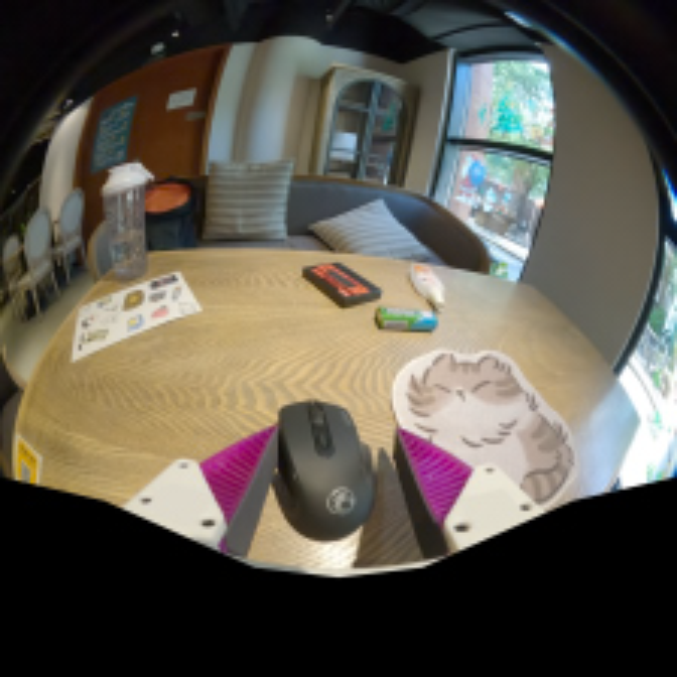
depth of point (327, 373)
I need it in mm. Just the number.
281
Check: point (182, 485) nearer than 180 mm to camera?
yes
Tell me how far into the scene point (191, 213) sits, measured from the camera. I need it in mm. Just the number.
1007
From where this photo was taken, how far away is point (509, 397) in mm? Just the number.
283
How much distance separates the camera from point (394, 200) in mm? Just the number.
1316
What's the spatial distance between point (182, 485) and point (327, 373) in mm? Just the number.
208
